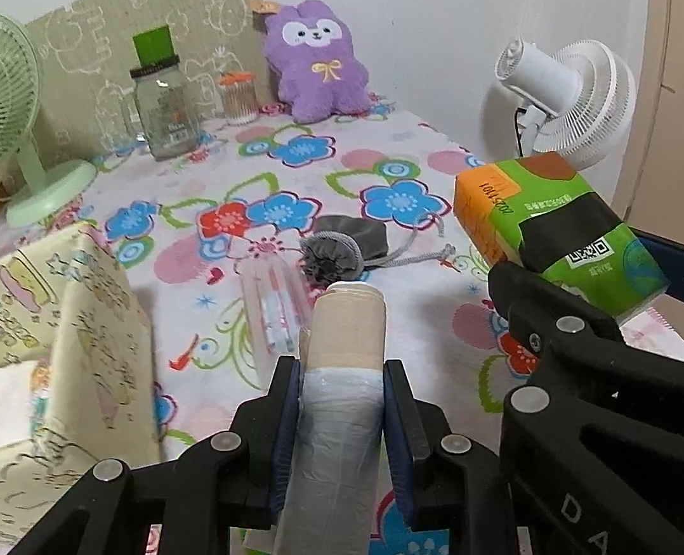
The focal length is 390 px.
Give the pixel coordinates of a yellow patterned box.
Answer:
[14, 472]

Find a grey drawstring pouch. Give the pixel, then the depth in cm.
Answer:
[338, 244], 25.4 cm

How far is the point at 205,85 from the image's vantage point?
1.873 feet

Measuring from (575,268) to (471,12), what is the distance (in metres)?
0.764

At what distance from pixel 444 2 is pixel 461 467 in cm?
79.0

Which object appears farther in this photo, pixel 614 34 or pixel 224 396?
pixel 614 34

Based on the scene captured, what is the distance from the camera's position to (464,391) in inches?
8.15

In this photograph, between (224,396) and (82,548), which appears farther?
(224,396)

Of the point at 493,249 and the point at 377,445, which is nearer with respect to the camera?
the point at 377,445

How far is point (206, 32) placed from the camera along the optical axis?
1.687 feet

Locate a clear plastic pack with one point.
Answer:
(271, 307)

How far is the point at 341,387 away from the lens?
108 mm

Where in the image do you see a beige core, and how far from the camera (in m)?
(332, 446), 0.097 m

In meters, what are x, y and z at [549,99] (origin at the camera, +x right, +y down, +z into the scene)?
(0.387, -0.327, 0.597)

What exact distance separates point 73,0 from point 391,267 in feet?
2.079

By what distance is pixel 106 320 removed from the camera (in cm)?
17.4

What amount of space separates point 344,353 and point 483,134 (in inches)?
33.52

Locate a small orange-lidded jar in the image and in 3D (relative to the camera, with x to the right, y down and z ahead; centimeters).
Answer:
(238,98), at (-15.6, -26.9, 53.0)

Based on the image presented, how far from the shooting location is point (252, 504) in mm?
64

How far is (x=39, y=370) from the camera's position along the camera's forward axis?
0.186 metres

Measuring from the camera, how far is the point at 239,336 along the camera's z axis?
25.1 centimetres

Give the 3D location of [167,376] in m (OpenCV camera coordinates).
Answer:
(-0.113, 0.065, 0.230)

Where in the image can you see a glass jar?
(163,111)
